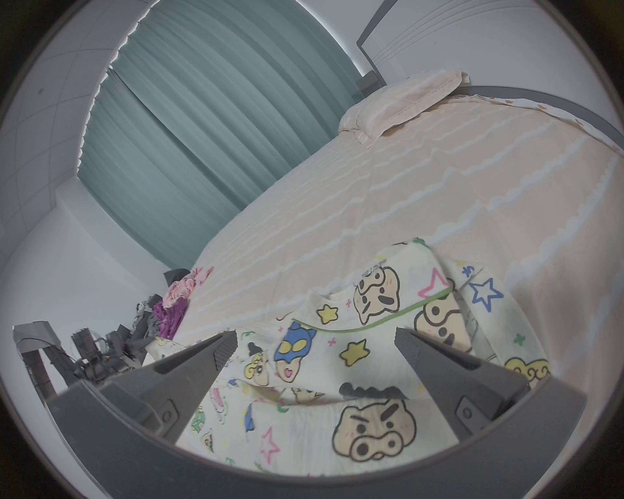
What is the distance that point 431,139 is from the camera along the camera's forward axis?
26.0 cm

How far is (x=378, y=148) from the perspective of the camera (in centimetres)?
38.1

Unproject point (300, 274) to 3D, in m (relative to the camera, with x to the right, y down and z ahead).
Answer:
(-0.017, 0.038, 0.257)

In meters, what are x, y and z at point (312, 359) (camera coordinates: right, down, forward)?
(0.001, 0.091, 0.125)

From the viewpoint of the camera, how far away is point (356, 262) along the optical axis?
20.0cm

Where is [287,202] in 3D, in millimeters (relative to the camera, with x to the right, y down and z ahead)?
(-82, -161, 561)

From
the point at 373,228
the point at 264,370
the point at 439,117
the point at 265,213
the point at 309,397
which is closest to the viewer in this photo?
the point at 309,397

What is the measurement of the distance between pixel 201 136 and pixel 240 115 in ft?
1.294

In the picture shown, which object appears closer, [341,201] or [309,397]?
[309,397]

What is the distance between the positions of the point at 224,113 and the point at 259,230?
1280mm

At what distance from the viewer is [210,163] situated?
50.97 inches

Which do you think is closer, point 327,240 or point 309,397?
point 309,397

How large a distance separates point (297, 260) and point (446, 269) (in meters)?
0.224

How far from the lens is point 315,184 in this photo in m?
0.506

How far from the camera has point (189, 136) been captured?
1114 millimetres

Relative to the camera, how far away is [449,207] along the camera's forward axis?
0.511 feet

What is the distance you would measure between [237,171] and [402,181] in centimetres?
151.4

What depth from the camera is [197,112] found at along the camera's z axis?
3.268 ft

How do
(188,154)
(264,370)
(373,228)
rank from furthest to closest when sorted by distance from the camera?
(188,154) > (373,228) > (264,370)

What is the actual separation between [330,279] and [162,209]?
2.229 metres

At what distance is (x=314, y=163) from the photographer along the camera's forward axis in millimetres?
761

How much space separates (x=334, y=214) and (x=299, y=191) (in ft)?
0.975

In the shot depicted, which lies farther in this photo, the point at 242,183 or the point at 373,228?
the point at 242,183
